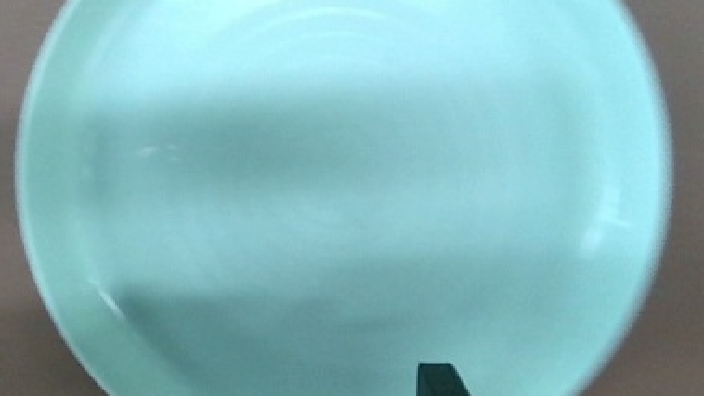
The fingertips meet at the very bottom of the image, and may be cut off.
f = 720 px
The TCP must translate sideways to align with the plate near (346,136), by 0.04 metres to the right.
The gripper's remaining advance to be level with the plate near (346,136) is 0.06 metres.
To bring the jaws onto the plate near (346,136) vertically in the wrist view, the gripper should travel 0.05 metres up.
